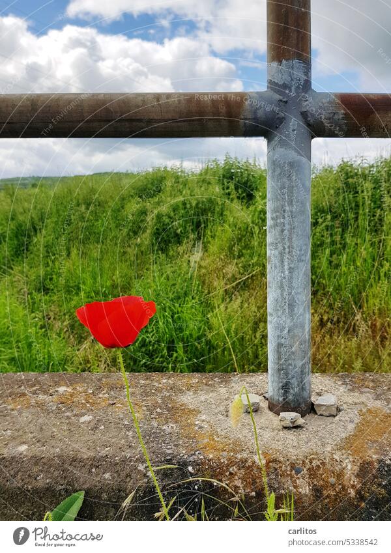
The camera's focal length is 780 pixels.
Input: gripper aperture needed for the seed head, in inches?
Output: 0.4 inches wide.
Input: Which is of larger size, the seed head or the red poppy flower?
Output: It'd be the red poppy flower.
Input: What's the camera's distance to the green leaf seen at 68,508, in inches?
Output: Its depth is about 33.0 inches.
Input: Work out how far the seed head is from the camera's viewpoint. Give it in inches.
Output: I'd say 28.9 inches.
